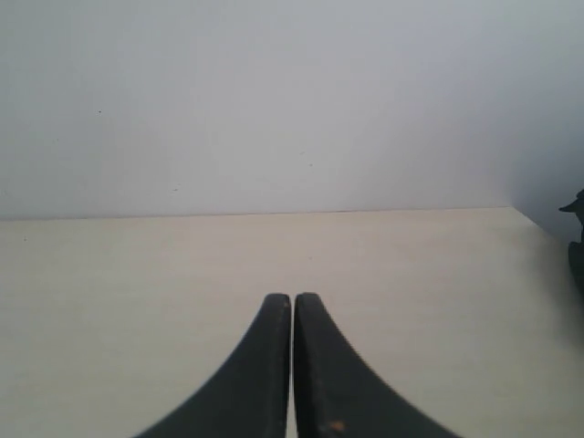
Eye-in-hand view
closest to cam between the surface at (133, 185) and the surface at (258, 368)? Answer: The surface at (258, 368)
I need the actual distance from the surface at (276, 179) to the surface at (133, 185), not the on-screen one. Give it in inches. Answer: 8.2 inches
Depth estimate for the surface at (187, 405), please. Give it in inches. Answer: 2.7 inches
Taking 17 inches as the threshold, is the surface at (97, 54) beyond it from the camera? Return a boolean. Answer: True
